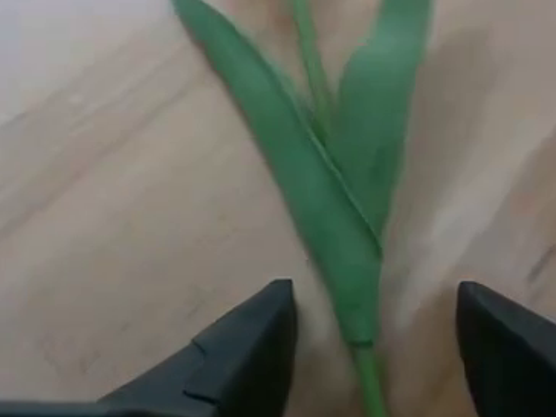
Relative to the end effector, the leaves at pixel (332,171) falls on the left.
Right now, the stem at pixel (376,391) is 0.02 meters from the gripper tips.
